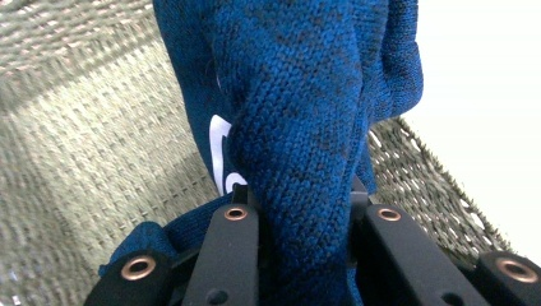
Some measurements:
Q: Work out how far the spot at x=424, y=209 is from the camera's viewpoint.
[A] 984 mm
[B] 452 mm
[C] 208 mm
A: C
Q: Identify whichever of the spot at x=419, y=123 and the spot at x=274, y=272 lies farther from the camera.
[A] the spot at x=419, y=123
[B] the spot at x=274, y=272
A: A
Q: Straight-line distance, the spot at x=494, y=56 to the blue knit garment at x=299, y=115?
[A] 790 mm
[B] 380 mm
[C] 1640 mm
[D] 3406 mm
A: B
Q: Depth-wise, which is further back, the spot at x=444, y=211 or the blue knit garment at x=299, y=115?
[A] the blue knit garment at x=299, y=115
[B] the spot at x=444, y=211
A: B
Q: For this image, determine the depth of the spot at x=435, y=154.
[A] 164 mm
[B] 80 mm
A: A
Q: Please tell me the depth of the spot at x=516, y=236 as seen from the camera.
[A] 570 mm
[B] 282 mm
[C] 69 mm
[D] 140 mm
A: B
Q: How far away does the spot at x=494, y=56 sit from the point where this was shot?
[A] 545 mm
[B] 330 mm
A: B
